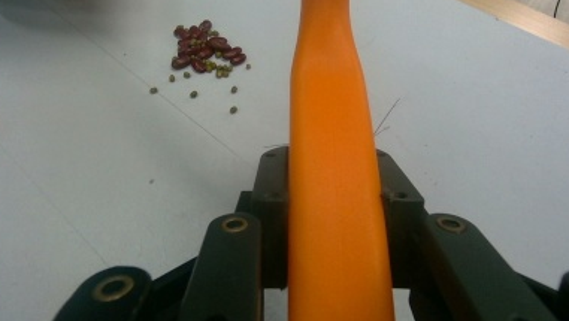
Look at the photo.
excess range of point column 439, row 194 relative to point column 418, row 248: 129 mm
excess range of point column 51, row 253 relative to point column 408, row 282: 90 mm
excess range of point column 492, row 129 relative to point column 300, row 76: 137 mm
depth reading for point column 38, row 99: 220 mm
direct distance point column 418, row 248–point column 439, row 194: 145 mm
